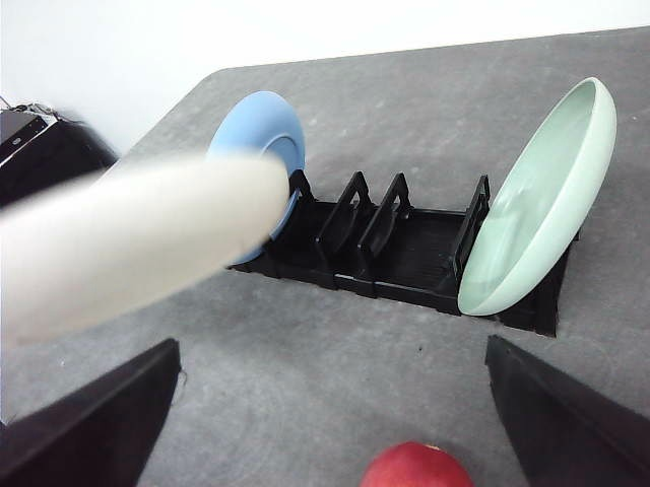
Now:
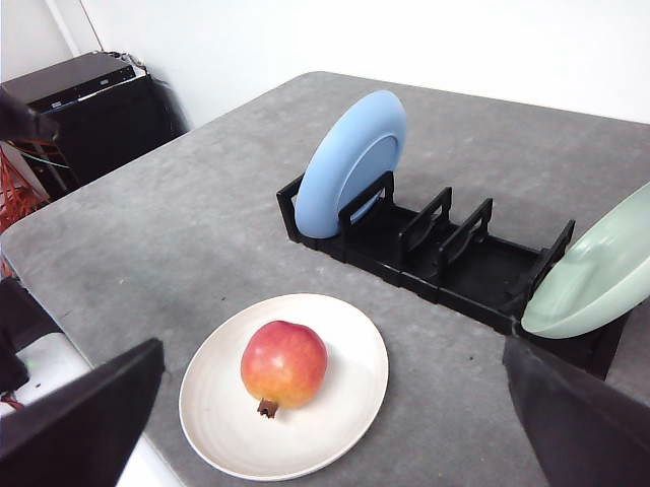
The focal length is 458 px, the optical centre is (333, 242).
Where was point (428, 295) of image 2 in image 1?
[365, 292]
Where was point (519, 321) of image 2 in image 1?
[456, 298]
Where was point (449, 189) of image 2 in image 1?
[359, 173]
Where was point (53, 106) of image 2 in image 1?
out of view
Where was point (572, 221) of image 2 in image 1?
[484, 176]
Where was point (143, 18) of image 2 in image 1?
[34, 64]
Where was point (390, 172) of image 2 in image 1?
[298, 171]
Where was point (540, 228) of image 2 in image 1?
[465, 184]
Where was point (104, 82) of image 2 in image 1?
[16, 141]
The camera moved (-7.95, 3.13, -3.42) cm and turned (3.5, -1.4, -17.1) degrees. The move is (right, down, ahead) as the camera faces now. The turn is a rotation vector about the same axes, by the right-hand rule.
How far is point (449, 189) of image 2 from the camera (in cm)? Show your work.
Match in image 1: (359, 173)
Lens distortion: small
With the camera's turn undone = (359, 173) rotated by (-3.5, 1.4, 17.1) degrees = (385, 213)
Shift in x = 385 − 449 = -64 px
Pixels from centre = 385 − 333 = 52 px
Depth = (focal length × move right − pixels from centre × move ahead) / shift = (458 × (-7.95) − 52 × (-3.42)) / (-64) = (-3641.1 − (-177.84)) / (-64) = -3463.26 / (-64) = 54.1 cm
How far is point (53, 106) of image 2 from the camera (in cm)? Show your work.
Match in image 1: out of view, so can't triangulate
Estimated depth ≈ 150.4 cm
